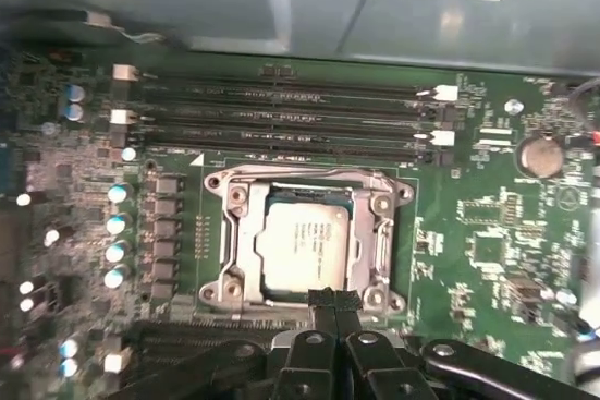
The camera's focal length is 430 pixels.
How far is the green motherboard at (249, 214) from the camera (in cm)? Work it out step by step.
Actual span ≈ 28.6 cm
Edge pixels: (33, 223), (589, 200)
Span in pixels = √((589 - 33)² + (223 - 200)²) = 556 px
Distance = focal length · actual span / span in pixels = 430 · 28.6 / 556 = 22.1 cm
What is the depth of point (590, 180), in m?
0.222
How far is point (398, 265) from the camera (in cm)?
22.1
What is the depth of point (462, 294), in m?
0.222
